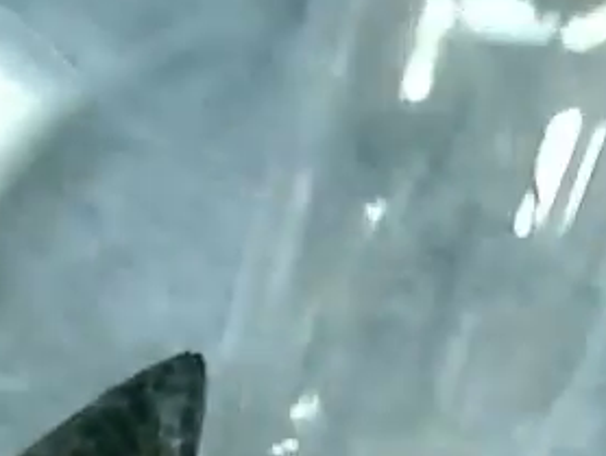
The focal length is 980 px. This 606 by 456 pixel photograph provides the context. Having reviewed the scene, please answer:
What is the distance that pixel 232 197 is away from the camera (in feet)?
0.431

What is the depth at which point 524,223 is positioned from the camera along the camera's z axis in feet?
0.430

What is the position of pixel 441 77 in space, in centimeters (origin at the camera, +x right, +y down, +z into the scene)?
(1.7, -1.9, 12.3)

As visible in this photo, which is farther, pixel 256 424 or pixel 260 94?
pixel 256 424

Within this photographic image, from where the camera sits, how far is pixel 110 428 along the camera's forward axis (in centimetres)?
10.9

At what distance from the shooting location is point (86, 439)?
0.106 metres

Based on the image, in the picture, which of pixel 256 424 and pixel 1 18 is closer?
pixel 1 18

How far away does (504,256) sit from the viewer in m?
0.133

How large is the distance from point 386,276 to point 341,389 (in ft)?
0.064

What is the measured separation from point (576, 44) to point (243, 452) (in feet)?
0.249

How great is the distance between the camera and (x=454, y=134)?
0.415 feet

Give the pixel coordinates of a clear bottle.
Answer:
(447,291)

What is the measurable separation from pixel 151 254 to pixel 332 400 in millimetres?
34

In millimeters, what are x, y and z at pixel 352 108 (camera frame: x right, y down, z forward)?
(6, -15, 126)

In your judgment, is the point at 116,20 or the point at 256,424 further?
the point at 256,424

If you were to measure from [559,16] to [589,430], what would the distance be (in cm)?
6.1

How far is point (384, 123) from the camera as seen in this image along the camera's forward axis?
0.414 ft

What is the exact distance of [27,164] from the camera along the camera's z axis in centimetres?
13.1
